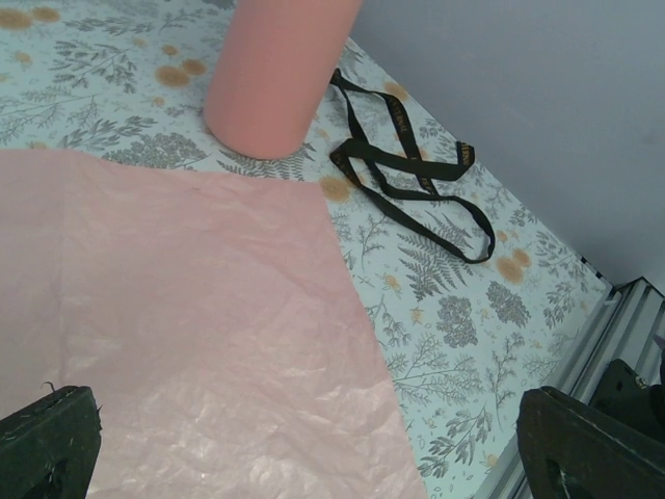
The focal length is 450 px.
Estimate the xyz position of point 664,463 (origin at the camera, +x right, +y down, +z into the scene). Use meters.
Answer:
(0.045, 0.029, 0.065)

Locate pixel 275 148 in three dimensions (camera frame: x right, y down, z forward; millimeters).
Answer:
(-64, -112, 497)

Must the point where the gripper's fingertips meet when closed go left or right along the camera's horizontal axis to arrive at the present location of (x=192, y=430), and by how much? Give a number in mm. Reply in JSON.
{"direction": "left", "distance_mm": 97}

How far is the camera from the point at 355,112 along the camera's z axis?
2.142 feet

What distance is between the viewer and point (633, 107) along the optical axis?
2.081ft

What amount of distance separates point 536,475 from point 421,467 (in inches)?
12.81

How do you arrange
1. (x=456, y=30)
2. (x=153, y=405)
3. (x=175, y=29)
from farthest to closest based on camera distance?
(x=456, y=30)
(x=175, y=29)
(x=153, y=405)

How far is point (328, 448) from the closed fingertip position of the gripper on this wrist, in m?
0.289

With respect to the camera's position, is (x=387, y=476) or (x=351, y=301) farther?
(x=351, y=301)

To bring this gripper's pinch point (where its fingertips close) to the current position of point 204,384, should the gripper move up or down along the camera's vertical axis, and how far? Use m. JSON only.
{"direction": "down", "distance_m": 0.070}

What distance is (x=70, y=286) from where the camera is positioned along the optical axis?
13.24 inches

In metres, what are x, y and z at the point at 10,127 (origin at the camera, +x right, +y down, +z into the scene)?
(-0.301, -0.114, 0.396)

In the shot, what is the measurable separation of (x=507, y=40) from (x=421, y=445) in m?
0.601

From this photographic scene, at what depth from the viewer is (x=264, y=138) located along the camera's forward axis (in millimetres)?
480

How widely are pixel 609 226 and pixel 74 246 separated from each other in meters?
0.729

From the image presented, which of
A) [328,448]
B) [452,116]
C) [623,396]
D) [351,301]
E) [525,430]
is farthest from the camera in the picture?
[452,116]

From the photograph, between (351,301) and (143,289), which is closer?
(143,289)

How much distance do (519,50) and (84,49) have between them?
0.601 meters

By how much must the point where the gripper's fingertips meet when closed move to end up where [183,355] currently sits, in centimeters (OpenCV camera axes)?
(-11.3, 4.9, 25.2)

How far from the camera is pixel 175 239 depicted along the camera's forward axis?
404 mm

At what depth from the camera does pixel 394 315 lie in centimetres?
46.6

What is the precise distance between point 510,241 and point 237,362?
43.0 centimetres

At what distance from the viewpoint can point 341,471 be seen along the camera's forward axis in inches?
13.78

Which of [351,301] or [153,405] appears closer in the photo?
[153,405]

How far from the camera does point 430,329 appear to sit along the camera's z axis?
1.568 feet

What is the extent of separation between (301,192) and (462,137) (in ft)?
1.321

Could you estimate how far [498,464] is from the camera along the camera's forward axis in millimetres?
418
